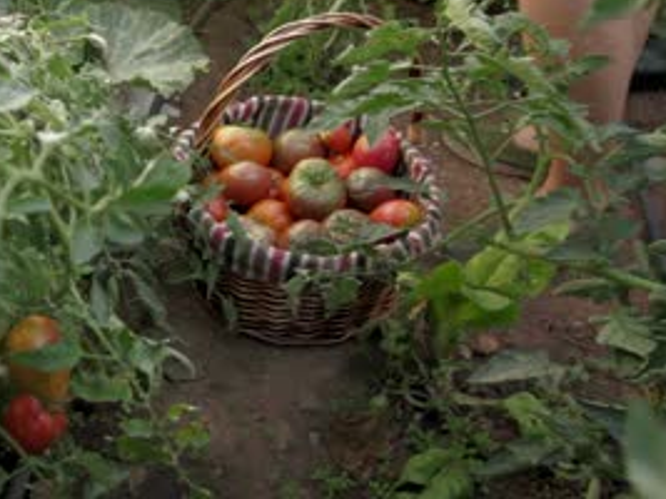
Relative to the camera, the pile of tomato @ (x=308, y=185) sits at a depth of 2.17 m.
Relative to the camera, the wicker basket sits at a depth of 2.04 m.
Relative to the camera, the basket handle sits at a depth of 2.10 m.
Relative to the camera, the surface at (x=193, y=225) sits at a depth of 2.11 m.
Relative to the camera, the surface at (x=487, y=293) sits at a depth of 1.92 m.
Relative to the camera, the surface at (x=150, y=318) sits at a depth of 2.14 m.
